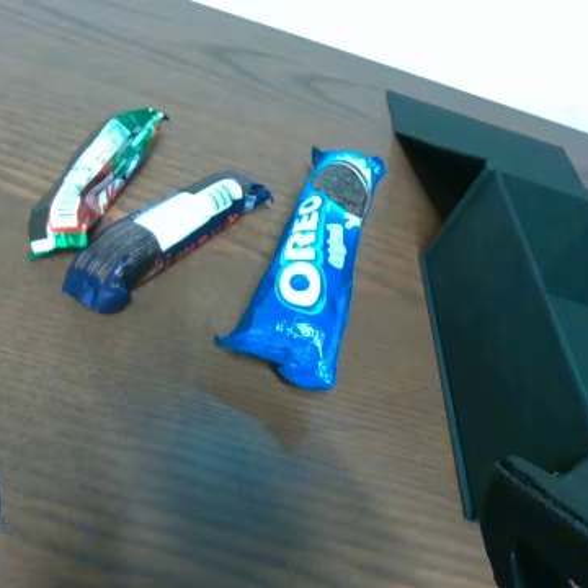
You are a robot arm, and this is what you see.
Sideways distance, fingertips to the green packet located at <74, 204>? (in metres) Left 0.082m
What's the straight-line gap from fingertip to the blue Oreo packet located at <288, 332>? (in metres) Approx. 0.156m
How far forward until the jaws are level with the green packet located at <74, 204>? (in metres) Approx. 0.191m
